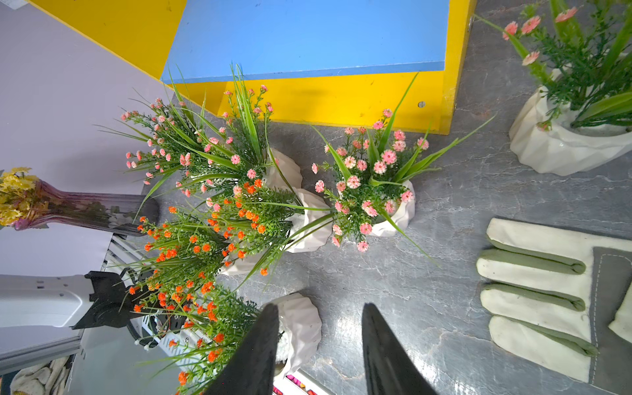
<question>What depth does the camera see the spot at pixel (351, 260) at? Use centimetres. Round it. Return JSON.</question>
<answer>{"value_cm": 34}</answer>
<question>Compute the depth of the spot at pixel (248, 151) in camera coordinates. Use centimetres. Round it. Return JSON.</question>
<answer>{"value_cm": 32}</answer>
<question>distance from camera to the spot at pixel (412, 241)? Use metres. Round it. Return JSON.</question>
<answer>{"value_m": 0.30}</answer>
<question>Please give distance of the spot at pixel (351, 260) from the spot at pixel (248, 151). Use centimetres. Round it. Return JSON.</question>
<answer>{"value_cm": 22}</answer>
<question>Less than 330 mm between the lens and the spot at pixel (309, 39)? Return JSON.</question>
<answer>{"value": true}</answer>
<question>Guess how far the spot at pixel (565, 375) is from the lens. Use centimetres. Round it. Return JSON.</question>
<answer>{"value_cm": 22}</answer>
